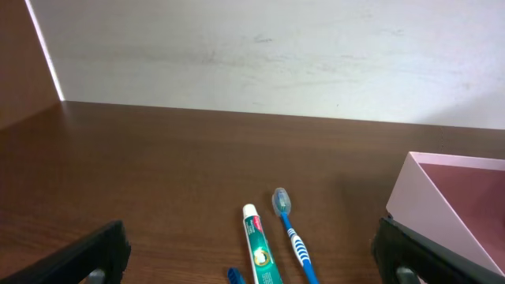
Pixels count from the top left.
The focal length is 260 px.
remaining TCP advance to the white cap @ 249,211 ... 17 cm
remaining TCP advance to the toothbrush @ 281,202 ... 19 cm
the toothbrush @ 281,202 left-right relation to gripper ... right
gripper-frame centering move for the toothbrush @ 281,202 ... 4 cm to the right and 14 cm down
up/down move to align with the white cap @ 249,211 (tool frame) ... 14 cm down
